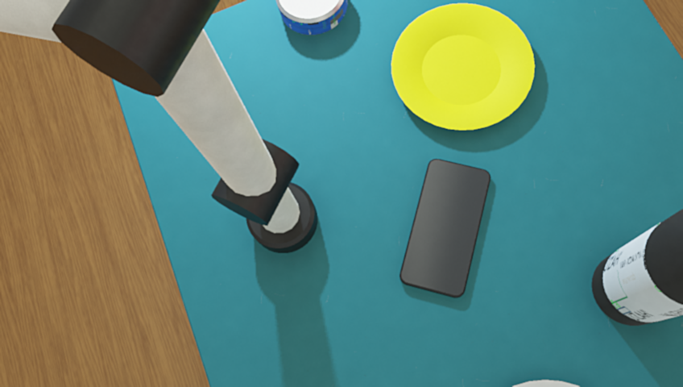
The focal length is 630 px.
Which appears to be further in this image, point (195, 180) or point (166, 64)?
point (195, 180)

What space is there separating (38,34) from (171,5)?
0.08m

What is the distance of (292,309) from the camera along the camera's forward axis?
673mm

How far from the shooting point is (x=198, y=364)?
4.332ft

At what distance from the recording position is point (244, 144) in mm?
441

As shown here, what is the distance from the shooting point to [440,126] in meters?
0.70

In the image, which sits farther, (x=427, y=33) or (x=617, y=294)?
(x=427, y=33)

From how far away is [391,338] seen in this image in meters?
0.65

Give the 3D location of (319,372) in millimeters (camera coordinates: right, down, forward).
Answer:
(-23, 185, 651)

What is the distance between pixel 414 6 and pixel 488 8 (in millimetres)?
89

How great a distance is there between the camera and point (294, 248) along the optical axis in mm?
677

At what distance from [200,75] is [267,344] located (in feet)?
1.30

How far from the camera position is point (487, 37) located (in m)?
0.74

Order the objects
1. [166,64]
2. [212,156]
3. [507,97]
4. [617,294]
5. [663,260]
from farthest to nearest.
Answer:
[507,97] > [617,294] > [663,260] > [212,156] > [166,64]

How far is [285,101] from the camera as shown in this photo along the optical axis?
74.6cm

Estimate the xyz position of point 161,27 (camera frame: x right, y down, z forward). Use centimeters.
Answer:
(-8.1, -7.5, 28.1)

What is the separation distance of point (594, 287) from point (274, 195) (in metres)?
0.34

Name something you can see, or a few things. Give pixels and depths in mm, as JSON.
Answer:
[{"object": "phone", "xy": [445, 228], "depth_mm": 675}, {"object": "plate", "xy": [462, 66], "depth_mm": 733}]
